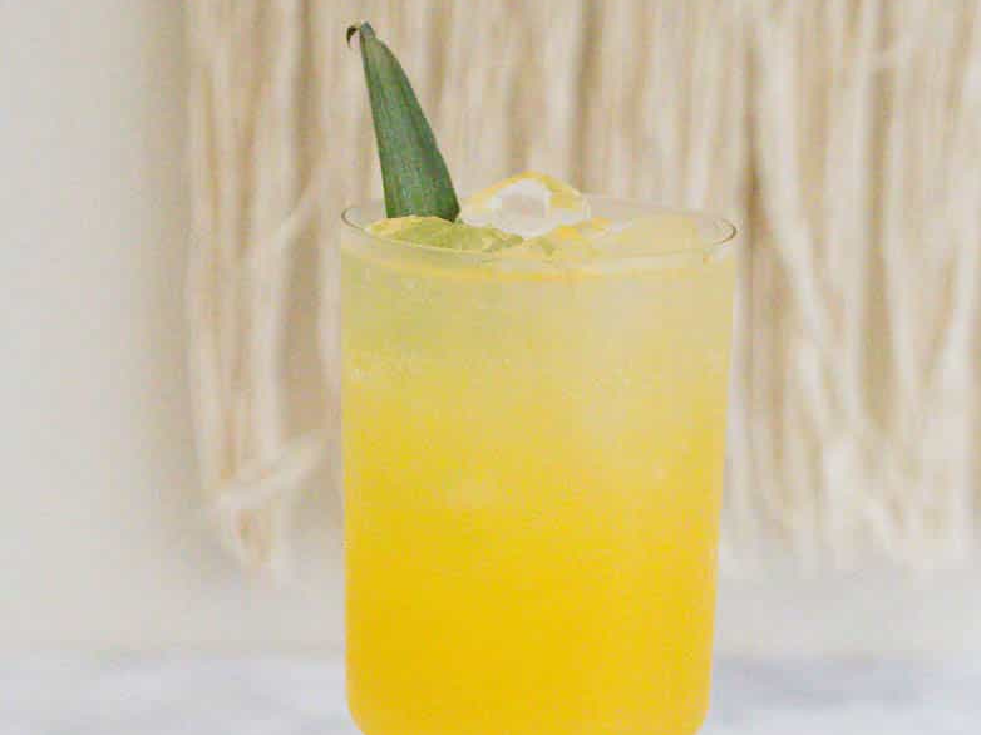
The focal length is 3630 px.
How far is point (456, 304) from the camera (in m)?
0.684
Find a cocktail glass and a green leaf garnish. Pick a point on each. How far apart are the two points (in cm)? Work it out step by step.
Cocktail glass: at (531, 644), depth ≈ 70.7 cm
Green leaf garnish: at (403, 136), depth ≈ 70.0 cm
Gap in the image plane ≈ 10.1 cm
Depth gap = 70.7 - 70.0 = 0.7 cm
Straight-line distance = √(gap in the image plane² + depth gap²) = √(10.1² + 0.7²) = 10.1 cm
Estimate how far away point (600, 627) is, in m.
0.710
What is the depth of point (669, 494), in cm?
71.4
